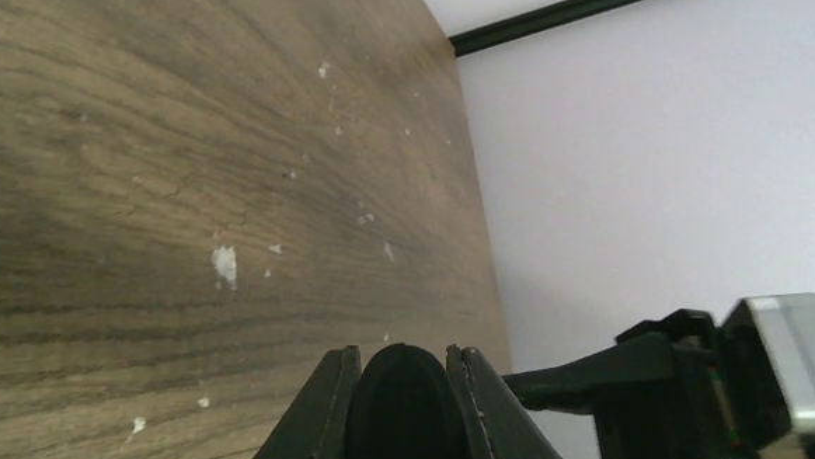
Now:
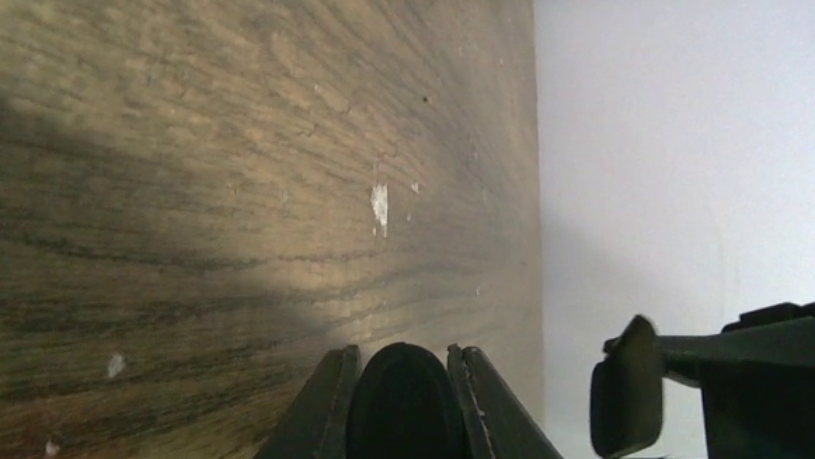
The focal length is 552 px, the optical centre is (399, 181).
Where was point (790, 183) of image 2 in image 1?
[719, 200]
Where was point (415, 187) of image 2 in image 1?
[276, 248]
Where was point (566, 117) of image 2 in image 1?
[506, 172]
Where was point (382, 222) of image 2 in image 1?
[228, 278]
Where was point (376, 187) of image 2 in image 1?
[218, 250]
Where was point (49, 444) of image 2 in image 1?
out of view
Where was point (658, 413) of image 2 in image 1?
moved
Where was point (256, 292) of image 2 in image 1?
[70, 331]
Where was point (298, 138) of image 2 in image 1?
[115, 217]
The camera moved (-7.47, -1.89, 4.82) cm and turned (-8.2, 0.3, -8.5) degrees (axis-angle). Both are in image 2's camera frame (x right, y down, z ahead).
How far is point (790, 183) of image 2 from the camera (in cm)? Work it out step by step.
Same point in image 1: (719, 200)
Lens distortion: small
Corrected for the turn = (719, 200) rotated by (8.2, -0.3, 8.5) degrees = (714, 168)
Shift in x = 714 - 790 = -76 px
Pixels from centre = 714 - 399 = 315 px
Depth = (focal length × move right - pixels from centre × move ahead) / shift = (552 × (-7.47) - 315 × 4.82) / (-76) = (-4123.44 - 1518.3) / (-76) = -5641.74 / (-76) = 74.2 cm
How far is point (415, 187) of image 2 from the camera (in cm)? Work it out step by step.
Same point in image 1: (276, 248)
Lens distortion: small
Corrected for the turn = (276, 248) rotated by (8.2, -0.3, 8.5) degrees = (271, 150)
Shift in x = 271 - 415 = -144 px
Pixels from centre = 271 - 399 = -128 px
Depth = (focal length × move right - pixels from centre × move ahead) / shift = (552 × (-7.47) - (-128) × 4.82) / (-144) = (-4123.44 - (-616.96)) / (-144) = -3506.48 / (-144) = 24.4 cm
